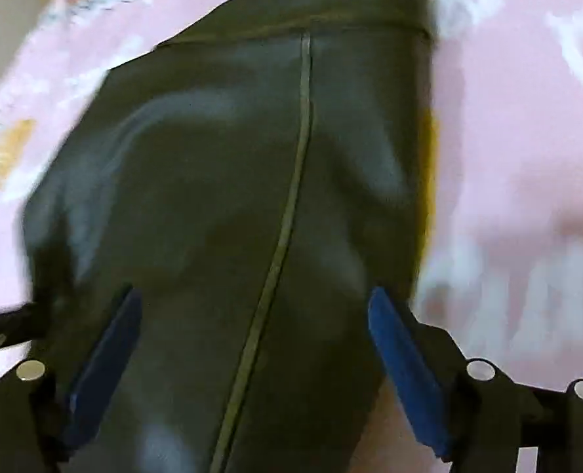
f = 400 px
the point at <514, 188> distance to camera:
6.8 in
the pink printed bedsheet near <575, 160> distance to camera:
6.2 in
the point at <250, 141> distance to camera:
8.0 in
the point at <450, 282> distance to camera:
7.0 in
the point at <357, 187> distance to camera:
7.1 in
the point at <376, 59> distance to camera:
7.5 in
